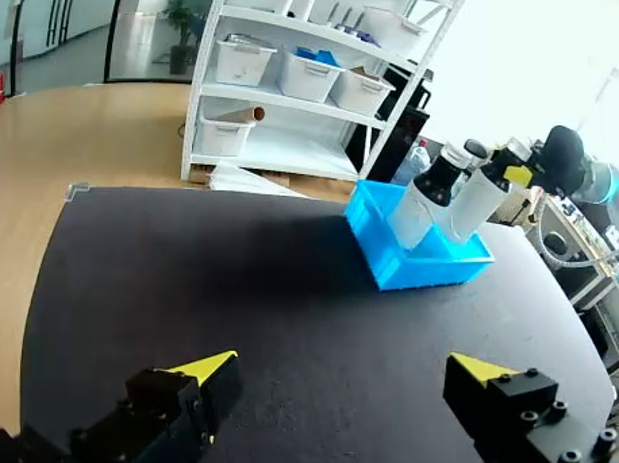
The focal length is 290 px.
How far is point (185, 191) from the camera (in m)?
0.370
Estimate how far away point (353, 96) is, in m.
1.359
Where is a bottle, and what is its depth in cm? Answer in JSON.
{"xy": [426, 199], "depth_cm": 37.0}
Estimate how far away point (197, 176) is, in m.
1.421
